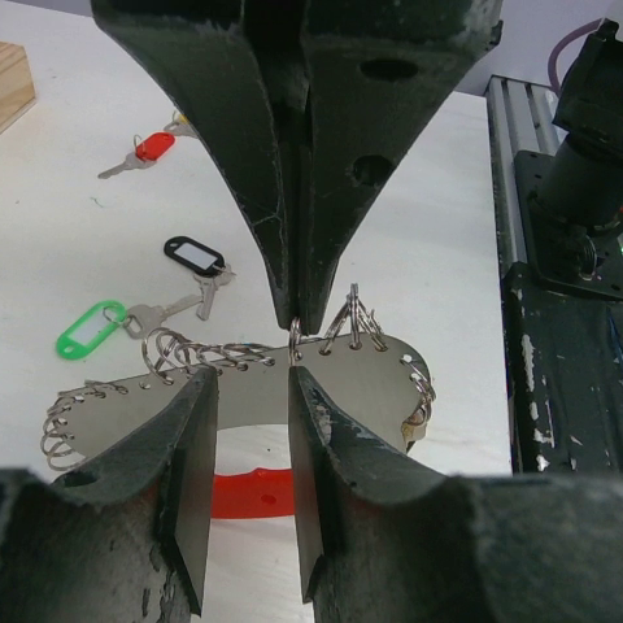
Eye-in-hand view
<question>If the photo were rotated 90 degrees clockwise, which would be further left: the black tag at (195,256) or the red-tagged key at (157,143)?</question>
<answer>the black tag</answer>
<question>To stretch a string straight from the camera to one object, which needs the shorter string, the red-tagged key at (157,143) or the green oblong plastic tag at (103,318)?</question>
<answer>the green oblong plastic tag</answer>
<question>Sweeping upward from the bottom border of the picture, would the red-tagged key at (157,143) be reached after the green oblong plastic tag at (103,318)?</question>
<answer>yes</answer>
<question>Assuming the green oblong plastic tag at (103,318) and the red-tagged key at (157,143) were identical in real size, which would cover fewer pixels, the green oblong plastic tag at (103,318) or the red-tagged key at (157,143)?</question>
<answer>the red-tagged key</answer>
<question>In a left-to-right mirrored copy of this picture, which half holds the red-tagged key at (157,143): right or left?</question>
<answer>right</answer>
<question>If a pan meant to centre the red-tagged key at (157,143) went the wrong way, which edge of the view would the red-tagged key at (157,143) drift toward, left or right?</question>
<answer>left</answer>
